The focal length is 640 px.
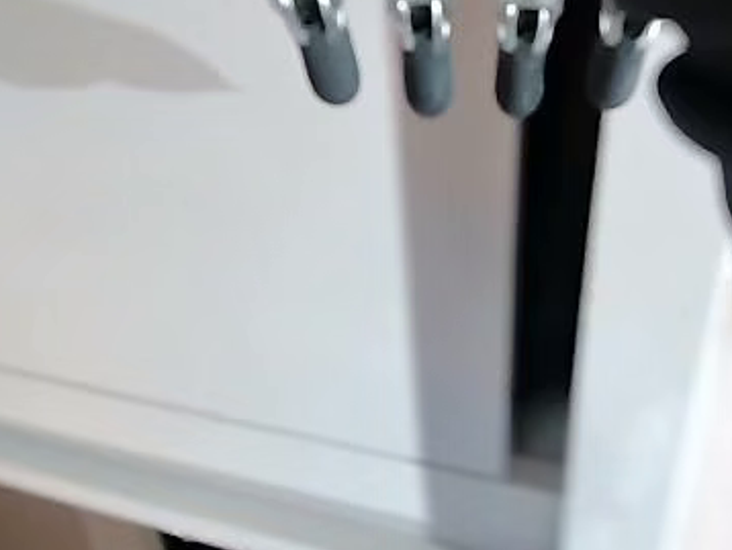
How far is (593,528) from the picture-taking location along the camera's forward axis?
24.8cm

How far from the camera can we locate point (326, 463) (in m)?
0.337

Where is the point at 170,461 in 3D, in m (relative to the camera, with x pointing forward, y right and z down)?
(0.389, -0.107, 0.105)

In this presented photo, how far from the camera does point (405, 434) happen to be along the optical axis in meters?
0.301

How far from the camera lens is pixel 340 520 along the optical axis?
0.351 meters

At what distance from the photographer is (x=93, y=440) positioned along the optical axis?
417mm

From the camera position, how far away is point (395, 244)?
0.832ft

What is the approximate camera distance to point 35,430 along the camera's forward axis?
0.435 metres

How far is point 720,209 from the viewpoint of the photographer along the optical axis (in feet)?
0.543

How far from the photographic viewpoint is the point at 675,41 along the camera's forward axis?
0.151m
